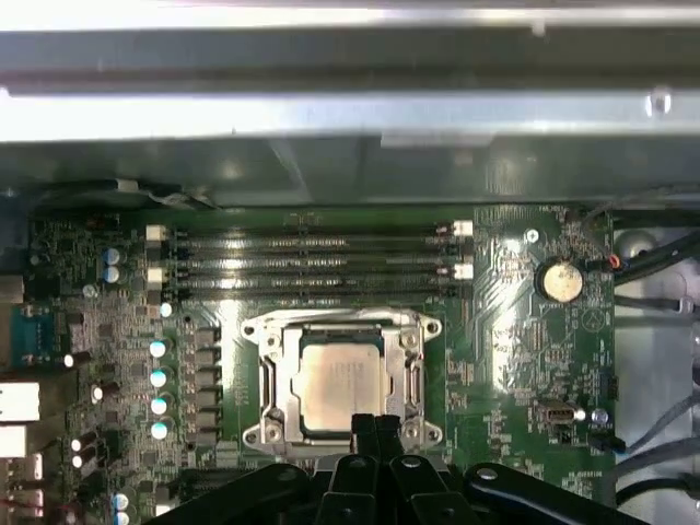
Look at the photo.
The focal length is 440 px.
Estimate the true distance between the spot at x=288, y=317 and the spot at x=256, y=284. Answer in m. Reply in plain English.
roughly 0.023 m

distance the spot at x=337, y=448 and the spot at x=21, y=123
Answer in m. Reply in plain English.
About 0.191 m apart.

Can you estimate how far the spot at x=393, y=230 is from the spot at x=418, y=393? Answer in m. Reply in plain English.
I'd say 0.083 m.

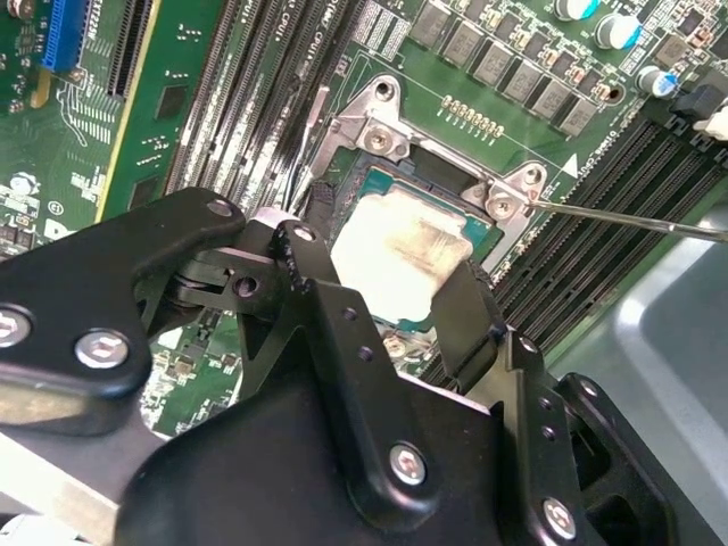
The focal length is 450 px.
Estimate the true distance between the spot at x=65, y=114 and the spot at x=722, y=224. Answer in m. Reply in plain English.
roughly 0.220 m

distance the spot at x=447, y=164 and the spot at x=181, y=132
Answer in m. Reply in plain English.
About 0.083 m apart.

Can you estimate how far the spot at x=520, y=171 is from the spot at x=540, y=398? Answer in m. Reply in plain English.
I'd say 0.080 m.

